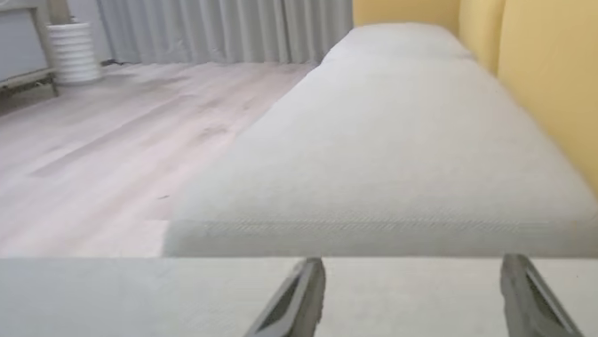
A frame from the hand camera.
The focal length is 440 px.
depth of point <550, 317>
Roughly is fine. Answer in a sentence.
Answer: Its depth is about 8 cm.
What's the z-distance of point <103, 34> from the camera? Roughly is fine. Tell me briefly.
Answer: Roughly 401 cm from the viewpoint.
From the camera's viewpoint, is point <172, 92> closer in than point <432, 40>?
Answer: No
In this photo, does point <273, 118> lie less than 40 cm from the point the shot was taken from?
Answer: No
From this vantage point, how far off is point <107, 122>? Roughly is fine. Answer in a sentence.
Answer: The depth is 236 cm.
